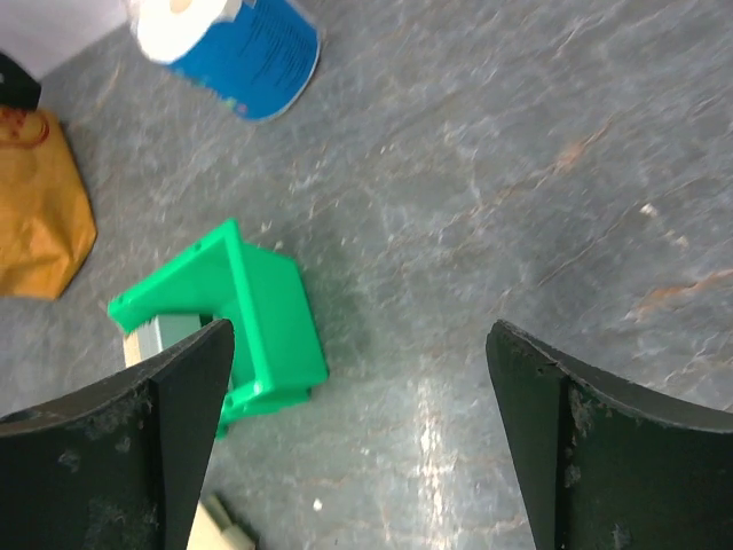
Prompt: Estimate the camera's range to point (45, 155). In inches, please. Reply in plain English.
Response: Looks like 20.8 in.

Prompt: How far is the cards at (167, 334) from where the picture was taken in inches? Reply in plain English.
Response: That's 14.1 in.

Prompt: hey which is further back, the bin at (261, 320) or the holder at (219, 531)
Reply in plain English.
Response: The holder is the farther one.

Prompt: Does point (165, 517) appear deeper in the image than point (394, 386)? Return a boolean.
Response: False

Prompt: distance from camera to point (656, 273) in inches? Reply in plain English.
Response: I'd estimate 9.7 in.

